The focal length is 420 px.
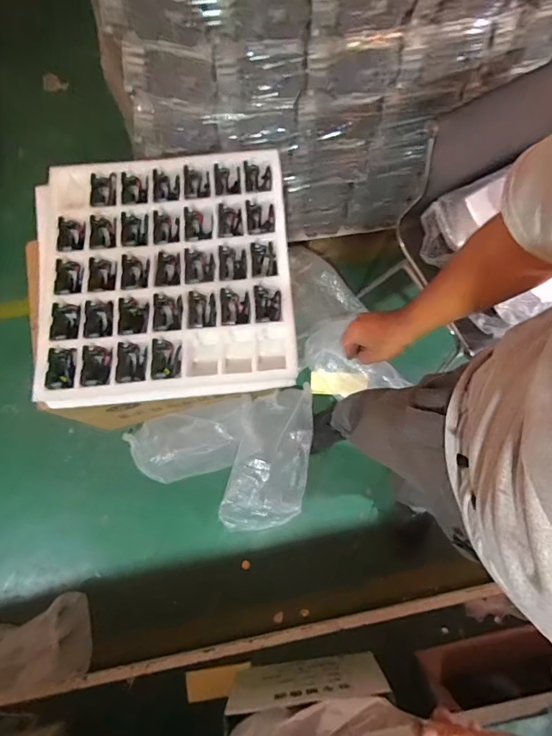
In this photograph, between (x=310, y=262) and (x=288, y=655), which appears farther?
(x=310, y=262)

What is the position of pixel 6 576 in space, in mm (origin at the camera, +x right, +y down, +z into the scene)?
(-811, 629, 1275)

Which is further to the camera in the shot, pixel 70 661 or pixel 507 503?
pixel 70 661

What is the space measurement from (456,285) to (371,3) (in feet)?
2.23

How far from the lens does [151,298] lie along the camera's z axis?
0.87m

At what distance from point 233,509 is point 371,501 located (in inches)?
17.28

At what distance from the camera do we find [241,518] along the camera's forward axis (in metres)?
1.21

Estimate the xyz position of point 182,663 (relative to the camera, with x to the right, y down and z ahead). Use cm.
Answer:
(-24.1, 75.9, 108.9)

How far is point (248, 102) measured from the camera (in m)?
0.95

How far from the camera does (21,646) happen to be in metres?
1.11

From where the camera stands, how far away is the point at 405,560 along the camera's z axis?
1.30 m

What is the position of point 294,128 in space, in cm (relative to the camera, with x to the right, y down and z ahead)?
(4.4, -57.6, 101.7)

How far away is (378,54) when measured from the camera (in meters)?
0.87

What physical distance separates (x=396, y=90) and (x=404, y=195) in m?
0.35

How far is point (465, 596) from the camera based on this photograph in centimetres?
112.2

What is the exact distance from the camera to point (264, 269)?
88.3 cm

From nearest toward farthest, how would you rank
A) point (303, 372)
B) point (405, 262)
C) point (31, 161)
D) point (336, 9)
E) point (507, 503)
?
point (507, 503) < point (336, 9) < point (405, 262) < point (303, 372) < point (31, 161)

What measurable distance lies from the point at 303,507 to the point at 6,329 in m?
1.25

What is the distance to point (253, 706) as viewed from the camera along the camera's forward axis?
973 mm

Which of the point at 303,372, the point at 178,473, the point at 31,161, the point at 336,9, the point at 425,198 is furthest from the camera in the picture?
the point at 31,161

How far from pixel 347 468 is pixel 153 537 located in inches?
25.56

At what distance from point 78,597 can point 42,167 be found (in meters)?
1.57

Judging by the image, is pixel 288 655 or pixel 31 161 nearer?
pixel 288 655
